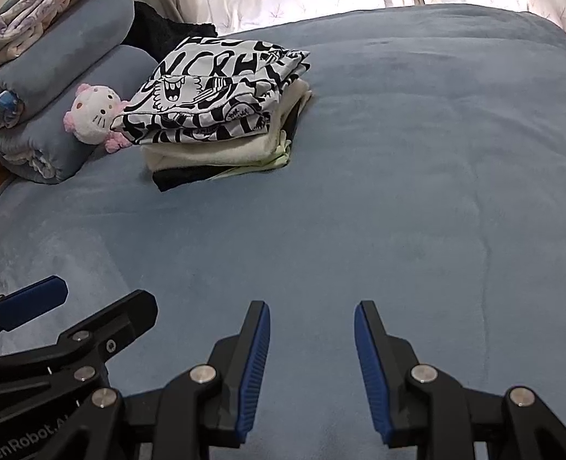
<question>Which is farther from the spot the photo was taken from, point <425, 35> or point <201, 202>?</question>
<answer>Point <425, 35>.</answer>
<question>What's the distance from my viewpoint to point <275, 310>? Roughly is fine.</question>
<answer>Approx. 34 centimetres.</answer>
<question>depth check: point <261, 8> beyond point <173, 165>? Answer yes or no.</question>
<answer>Yes.</answer>
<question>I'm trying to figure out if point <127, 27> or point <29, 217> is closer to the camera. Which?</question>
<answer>Point <29, 217>.</answer>
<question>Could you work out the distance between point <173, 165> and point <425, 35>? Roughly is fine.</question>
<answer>Approx. 76 centimetres.</answer>
